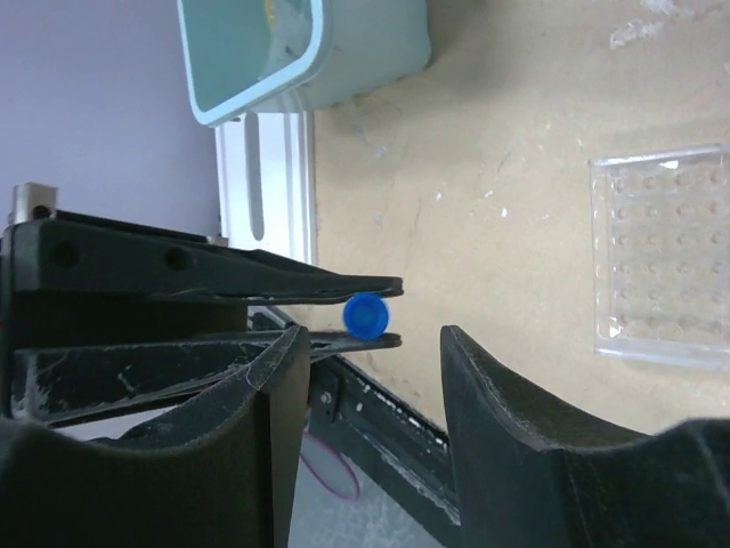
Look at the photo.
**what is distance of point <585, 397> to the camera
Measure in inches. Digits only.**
15

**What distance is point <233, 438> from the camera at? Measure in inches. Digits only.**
3

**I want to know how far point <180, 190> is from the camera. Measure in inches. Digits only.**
31

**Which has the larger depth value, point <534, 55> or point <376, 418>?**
point <376, 418>

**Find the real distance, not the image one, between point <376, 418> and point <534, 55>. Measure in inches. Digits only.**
16

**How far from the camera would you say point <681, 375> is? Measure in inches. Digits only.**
13

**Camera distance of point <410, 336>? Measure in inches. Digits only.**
20

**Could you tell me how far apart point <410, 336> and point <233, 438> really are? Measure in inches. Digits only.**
18

